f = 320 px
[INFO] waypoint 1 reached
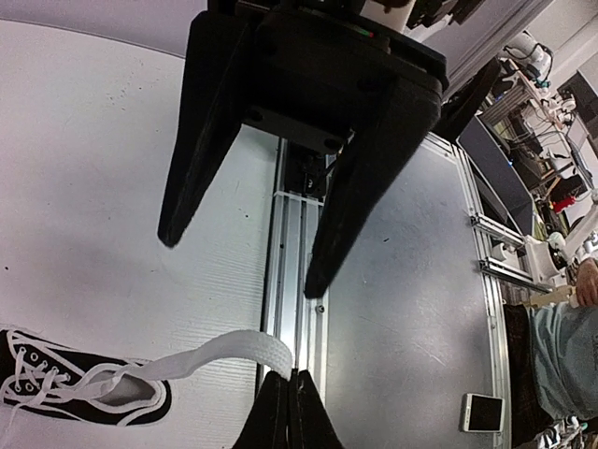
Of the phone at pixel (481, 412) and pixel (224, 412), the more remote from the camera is the phone at pixel (481, 412).
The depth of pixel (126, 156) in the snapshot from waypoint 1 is 410 millimeters.
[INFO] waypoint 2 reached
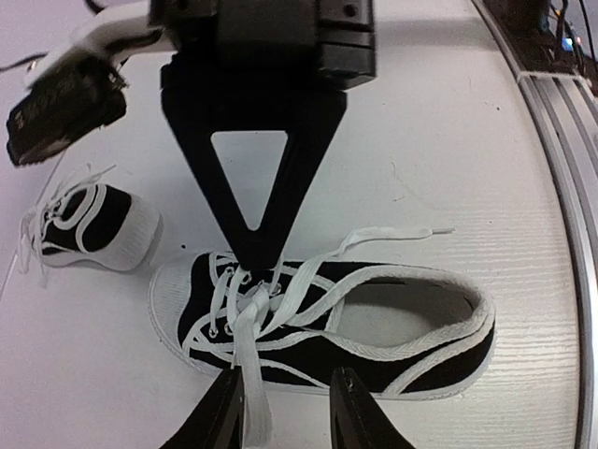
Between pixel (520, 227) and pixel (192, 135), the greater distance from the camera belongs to pixel (520, 227).
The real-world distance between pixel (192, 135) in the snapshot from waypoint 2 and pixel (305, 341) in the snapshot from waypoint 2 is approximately 114 millimeters.
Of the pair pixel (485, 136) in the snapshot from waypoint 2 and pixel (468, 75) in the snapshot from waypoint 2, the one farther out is pixel (468, 75) in the snapshot from waypoint 2.
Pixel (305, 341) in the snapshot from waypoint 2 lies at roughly 157 millimeters from the camera.
